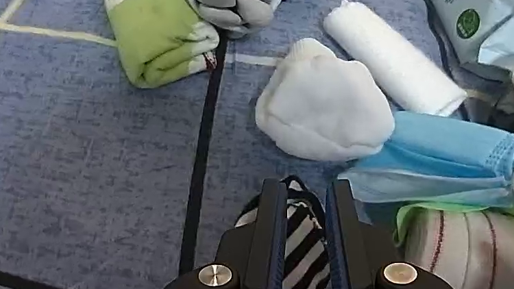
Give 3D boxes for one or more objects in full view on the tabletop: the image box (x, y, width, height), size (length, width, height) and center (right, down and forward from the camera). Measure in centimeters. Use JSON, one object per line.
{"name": "white cloth", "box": [256, 38, 138, 124], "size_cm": [7.2, 4.8, 5.2], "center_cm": [2.6, -1.5, 20.9]}

